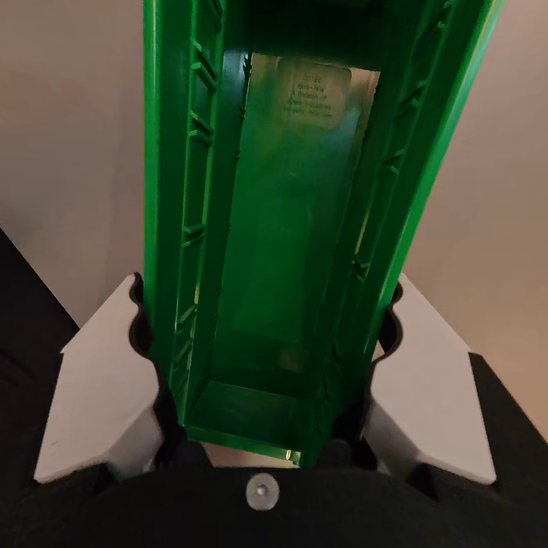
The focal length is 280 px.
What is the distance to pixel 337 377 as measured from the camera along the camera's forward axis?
13.8 centimetres

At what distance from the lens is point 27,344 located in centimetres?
25.6

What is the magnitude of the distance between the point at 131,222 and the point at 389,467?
0.215 meters

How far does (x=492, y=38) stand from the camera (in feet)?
0.564

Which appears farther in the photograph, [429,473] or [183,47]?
[183,47]

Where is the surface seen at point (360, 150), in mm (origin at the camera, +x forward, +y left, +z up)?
(171, -49, 69)

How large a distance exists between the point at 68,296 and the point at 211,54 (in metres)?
0.209

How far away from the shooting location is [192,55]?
11.4cm

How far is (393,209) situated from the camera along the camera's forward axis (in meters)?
0.113

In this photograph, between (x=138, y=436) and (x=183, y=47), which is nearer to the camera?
(x=138, y=436)

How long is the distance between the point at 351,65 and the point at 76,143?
18.4cm

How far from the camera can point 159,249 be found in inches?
4.42

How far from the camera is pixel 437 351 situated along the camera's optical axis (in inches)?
3.31

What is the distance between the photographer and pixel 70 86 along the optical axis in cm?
19.4

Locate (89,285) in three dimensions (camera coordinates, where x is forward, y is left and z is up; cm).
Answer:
(22.6, 15.0, -1.1)

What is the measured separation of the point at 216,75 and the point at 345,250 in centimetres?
10.3

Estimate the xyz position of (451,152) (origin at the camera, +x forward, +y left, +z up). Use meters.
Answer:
(0.186, -0.110, 0.074)

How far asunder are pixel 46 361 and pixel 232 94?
0.932 feet

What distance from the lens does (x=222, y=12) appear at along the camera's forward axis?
0.130 meters

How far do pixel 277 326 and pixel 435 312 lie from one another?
116 millimetres
